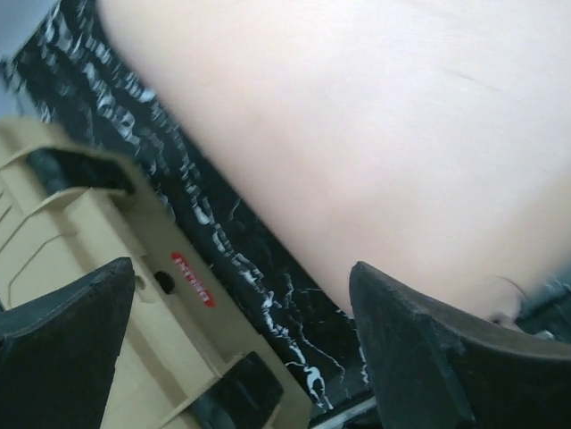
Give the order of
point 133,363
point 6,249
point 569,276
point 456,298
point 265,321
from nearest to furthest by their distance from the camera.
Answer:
point 456,298 < point 133,363 < point 6,249 < point 569,276 < point 265,321

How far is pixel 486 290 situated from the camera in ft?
0.713

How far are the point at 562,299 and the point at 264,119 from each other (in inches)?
13.49

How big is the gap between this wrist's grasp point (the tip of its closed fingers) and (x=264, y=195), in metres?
0.122

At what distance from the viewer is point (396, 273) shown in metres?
0.229

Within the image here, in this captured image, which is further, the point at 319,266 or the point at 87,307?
the point at 319,266

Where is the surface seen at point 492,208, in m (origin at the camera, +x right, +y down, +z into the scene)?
(0.109, -0.003, 0.215)

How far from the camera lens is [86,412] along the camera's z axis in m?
0.095

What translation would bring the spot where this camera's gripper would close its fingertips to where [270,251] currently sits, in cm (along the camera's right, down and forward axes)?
(-0.1, 2.6, 32.4)

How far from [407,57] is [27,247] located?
0.316m

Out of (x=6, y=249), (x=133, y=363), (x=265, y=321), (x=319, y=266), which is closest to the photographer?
(x=319, y=266)

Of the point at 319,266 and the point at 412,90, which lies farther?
the point at 319,266

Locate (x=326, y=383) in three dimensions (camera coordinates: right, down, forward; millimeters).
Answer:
(48, 198, 455)

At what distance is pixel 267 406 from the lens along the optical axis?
325 millimetres

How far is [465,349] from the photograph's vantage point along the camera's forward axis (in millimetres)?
71

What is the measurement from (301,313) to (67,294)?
15.14 inches

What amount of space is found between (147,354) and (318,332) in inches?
8.74

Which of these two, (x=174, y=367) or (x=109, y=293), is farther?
(x=174, y=367)

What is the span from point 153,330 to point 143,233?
0.379 ft

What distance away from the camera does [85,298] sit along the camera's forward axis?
0.094 meters

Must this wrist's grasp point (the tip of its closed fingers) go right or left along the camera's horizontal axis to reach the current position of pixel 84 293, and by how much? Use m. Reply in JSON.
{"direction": "left", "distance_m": 0.036}

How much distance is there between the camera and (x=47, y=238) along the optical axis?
0.299 meters

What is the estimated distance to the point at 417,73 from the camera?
0.225 metres

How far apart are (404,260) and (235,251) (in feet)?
0.944

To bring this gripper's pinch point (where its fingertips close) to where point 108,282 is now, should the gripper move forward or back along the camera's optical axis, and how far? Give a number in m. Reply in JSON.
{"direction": "back", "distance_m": 0.037}

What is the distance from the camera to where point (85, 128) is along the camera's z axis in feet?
1.794

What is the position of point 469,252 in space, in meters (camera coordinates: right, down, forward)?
(0.099, 0.021, 0.218)
